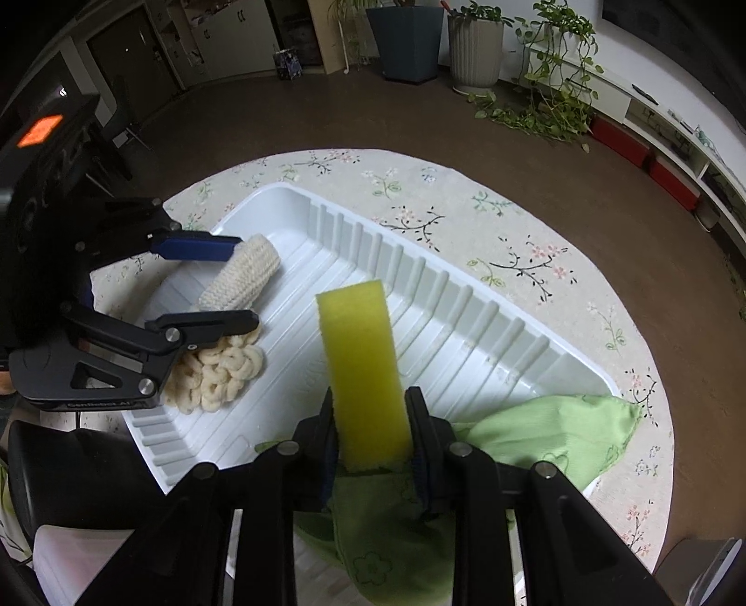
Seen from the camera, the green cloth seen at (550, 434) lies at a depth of 0.091 m.
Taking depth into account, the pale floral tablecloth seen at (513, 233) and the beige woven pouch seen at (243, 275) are 0.179 m apart.
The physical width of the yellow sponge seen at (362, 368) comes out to 0.023 m.
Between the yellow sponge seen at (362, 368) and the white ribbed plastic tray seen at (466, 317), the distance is 0.076 m.
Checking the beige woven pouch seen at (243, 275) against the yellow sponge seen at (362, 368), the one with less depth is the yellow sponge.
